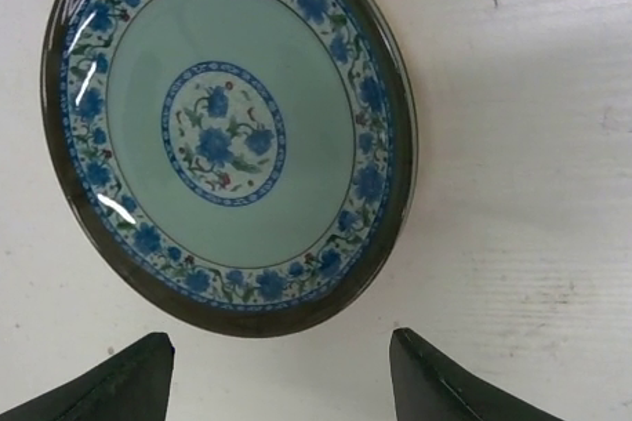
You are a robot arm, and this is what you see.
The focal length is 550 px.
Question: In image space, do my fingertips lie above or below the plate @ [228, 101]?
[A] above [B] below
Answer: B

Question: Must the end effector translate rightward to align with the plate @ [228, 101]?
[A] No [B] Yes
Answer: A

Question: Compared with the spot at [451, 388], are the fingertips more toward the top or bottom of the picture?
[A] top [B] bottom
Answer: A

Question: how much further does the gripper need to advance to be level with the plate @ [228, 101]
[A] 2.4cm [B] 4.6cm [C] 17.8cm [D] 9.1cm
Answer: D

